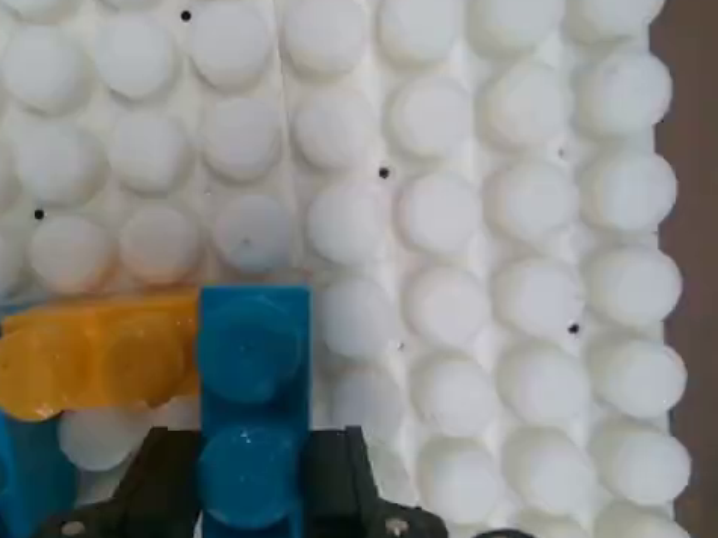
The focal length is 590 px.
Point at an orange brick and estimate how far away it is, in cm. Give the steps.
Pixel: (94, 352)
Endpoints: (87, 299), (98, 406)
Span in the image = sqrt((98 - 87)^2 + (406 - 299)^2) = 108 px
Physical span: about 3.3 cm
Distance = focal length * physical span / span in the image = 590 * 3.3 / 108 = 18.0 cm
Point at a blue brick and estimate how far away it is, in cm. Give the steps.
Pixel: (251, 457)
Endpoints: (198, 458), (301, 458)
Span in the image = 301 - 198 = 103 px
Physical span: about 2.3 cm
Distance = focal length * physical span / span in the image = 590 * 2.3 / 103 = 13.2 cm
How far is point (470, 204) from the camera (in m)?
0.191
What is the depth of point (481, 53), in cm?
19.6
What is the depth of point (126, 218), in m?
0.202
